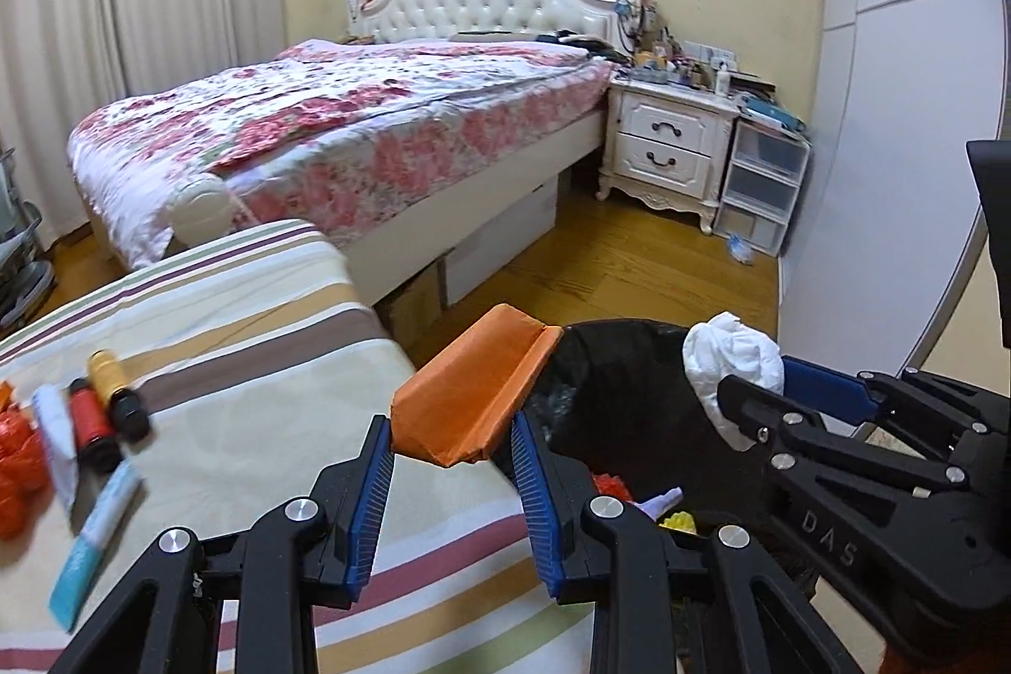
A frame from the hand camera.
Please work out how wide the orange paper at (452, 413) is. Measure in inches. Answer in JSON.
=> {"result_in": 1.1}
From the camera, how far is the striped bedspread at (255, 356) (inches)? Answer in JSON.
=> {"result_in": 9.2}
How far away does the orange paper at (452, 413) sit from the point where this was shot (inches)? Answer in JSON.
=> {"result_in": 4.7}
